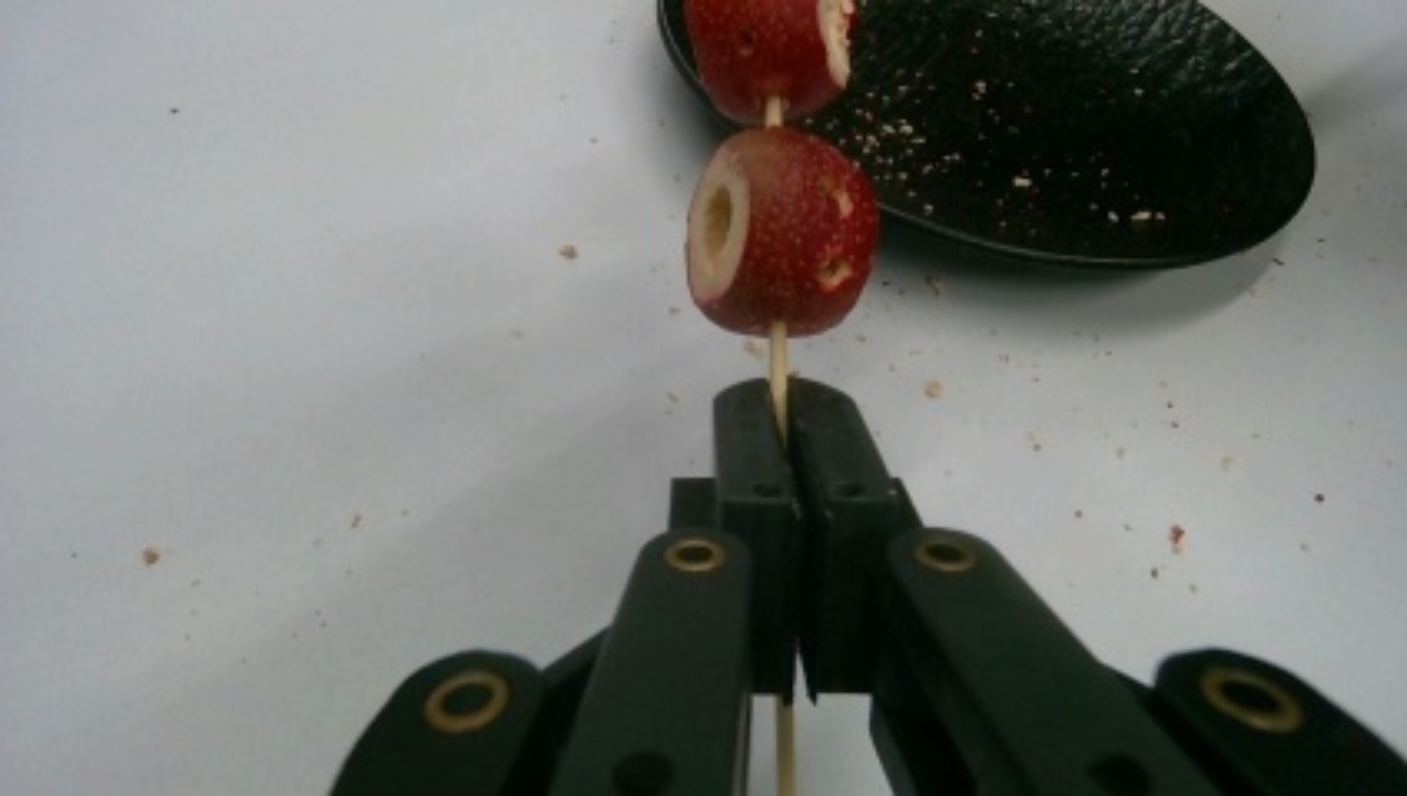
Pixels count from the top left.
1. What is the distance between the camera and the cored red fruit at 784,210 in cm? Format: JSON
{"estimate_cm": 8.1}
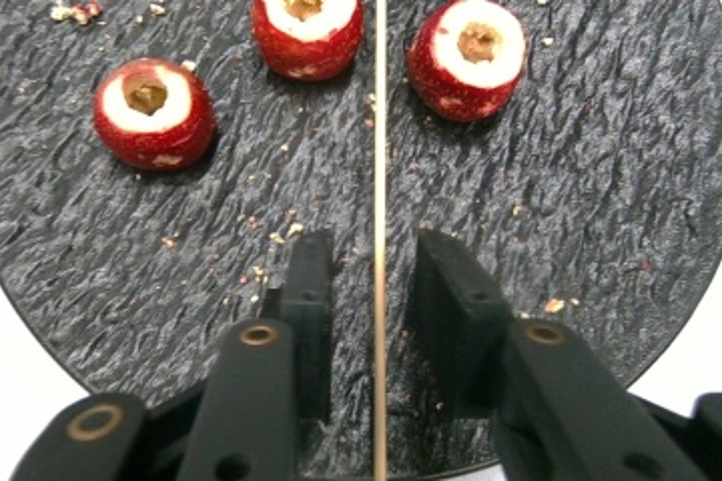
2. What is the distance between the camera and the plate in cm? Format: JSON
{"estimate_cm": 12.0}
